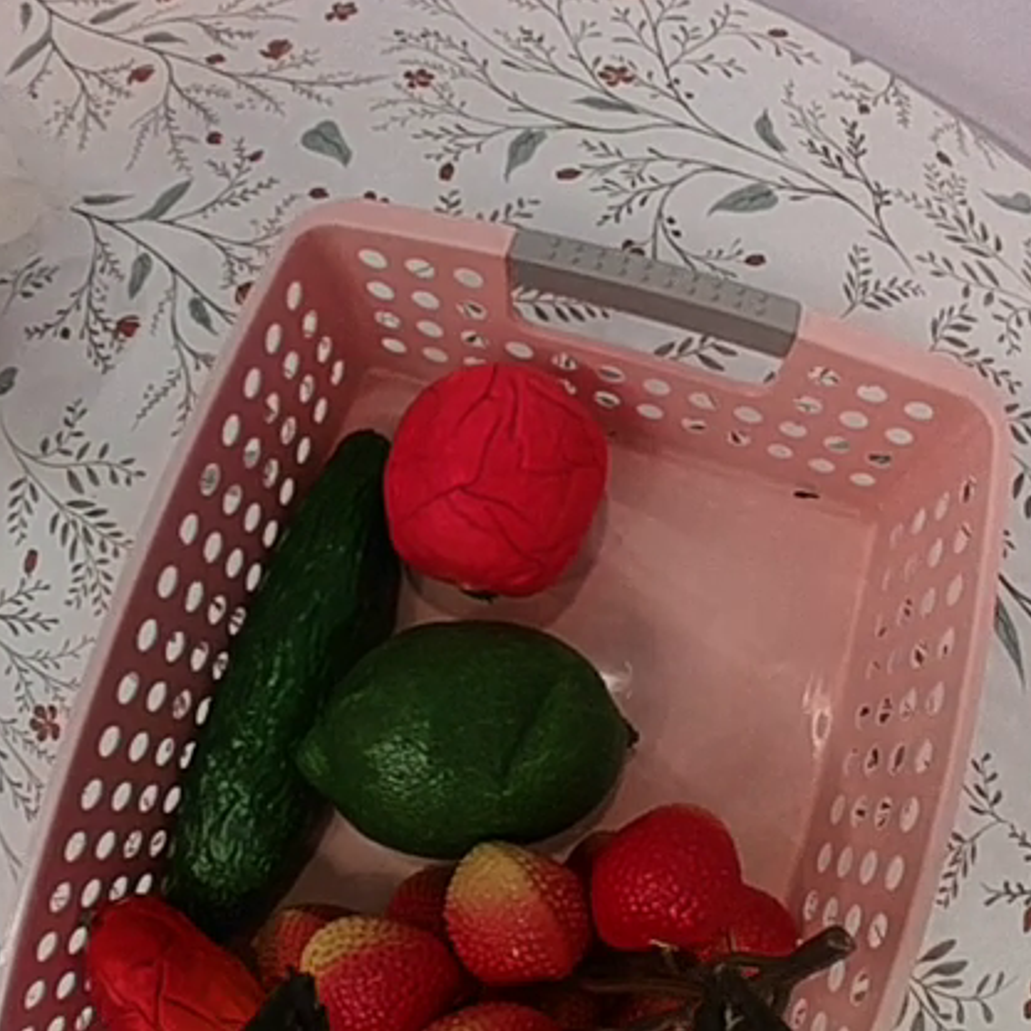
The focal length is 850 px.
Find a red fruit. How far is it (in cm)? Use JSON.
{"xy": [519, 920], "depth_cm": 18.6}
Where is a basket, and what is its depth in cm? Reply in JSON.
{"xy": [781, 605], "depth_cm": 26.8}
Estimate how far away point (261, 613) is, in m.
0.242
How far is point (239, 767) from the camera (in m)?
0.226
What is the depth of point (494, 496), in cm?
21.9
